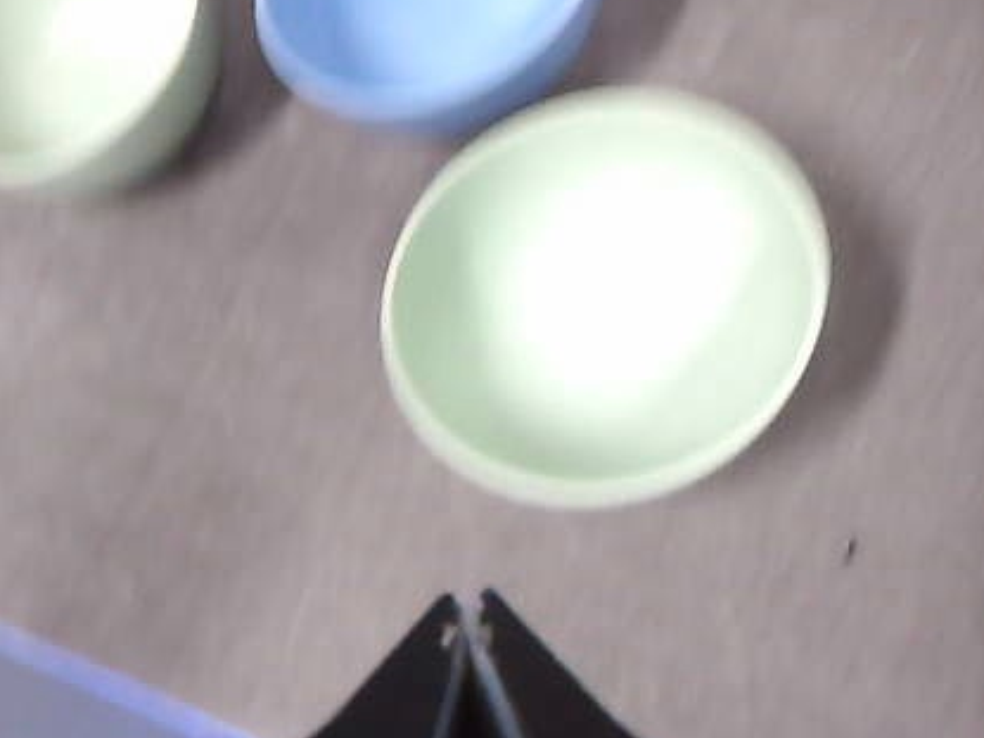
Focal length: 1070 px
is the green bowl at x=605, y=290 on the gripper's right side yes
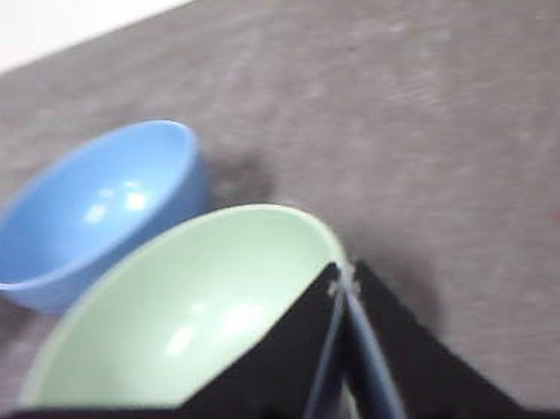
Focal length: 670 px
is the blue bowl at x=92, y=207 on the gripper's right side no
